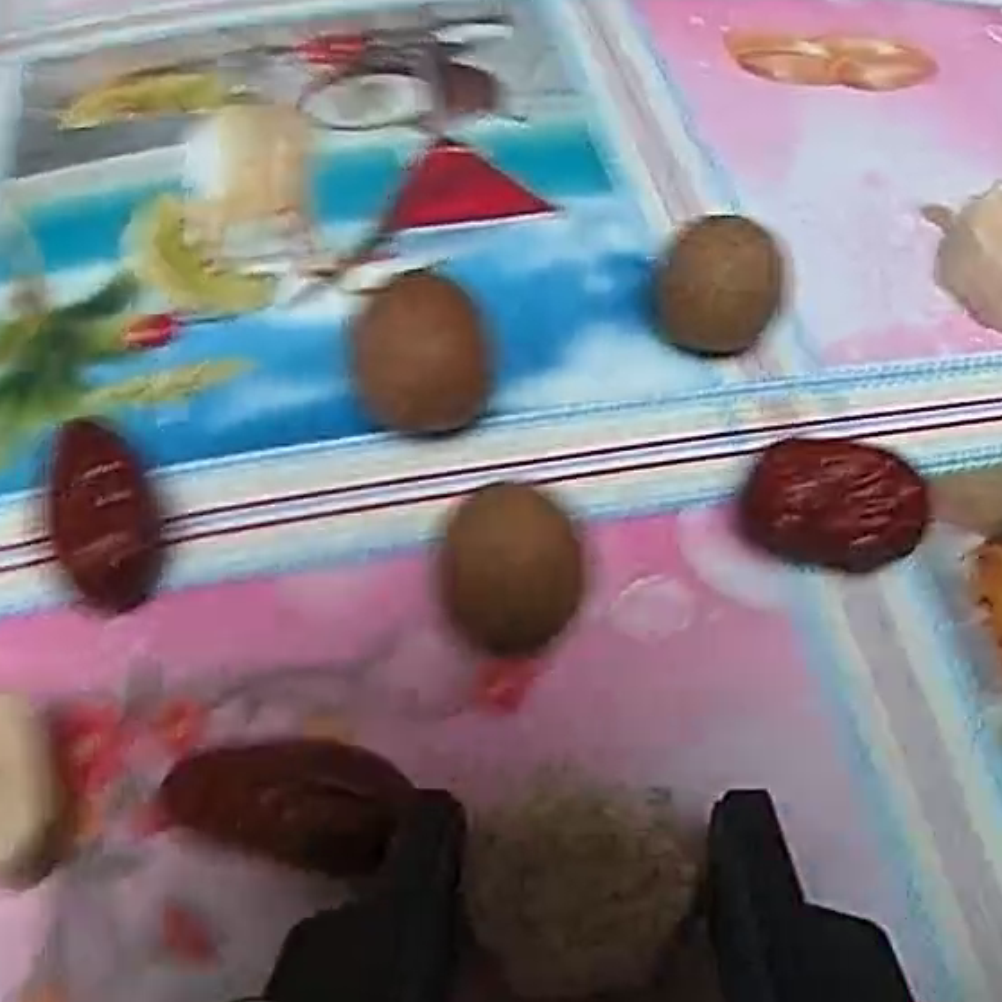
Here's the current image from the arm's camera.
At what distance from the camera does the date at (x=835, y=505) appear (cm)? 15.2
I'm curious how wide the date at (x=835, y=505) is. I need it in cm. 1.9
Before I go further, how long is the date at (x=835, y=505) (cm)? 2.8
